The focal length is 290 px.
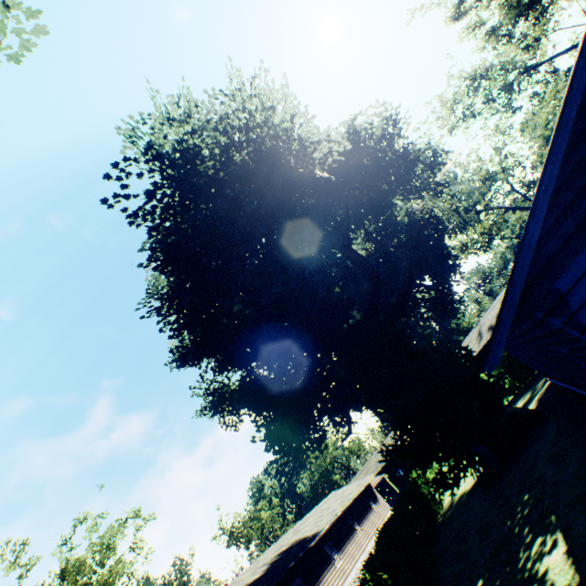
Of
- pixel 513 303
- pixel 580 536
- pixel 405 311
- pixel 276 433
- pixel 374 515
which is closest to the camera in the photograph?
pixel 513 303

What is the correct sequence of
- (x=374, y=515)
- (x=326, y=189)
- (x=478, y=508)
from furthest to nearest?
1. (x=374, y=515)
2. (x=326, y=189)
3. (x=478, y=508)

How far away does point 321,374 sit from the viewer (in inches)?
792

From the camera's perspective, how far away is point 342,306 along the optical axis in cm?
1825

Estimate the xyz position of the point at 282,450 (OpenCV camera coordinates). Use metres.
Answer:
(-0.81, 12.13, 22.62)

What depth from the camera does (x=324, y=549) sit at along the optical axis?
23906 mm

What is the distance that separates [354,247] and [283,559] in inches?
960

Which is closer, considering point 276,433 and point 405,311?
point 276,433

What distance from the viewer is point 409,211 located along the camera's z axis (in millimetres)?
24516

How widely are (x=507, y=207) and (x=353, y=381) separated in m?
32.6

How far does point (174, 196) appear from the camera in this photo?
13.4 m

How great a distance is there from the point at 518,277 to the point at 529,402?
2116 cm

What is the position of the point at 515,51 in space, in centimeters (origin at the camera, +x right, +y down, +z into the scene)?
(1879, -2042, 2480)

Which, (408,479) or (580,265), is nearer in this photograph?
(580,265)

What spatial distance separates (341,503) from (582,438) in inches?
994

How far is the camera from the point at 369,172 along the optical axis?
58.1ft

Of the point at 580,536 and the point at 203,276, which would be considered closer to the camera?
the point at 580,536

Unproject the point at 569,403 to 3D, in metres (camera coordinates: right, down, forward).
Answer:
(12.75, 5.10, 13.53)

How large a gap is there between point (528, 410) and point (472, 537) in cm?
823

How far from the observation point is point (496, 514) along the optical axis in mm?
11508

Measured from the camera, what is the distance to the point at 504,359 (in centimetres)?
2641

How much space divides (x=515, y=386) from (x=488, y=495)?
16.2 m

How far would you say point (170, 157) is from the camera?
12.9 metres
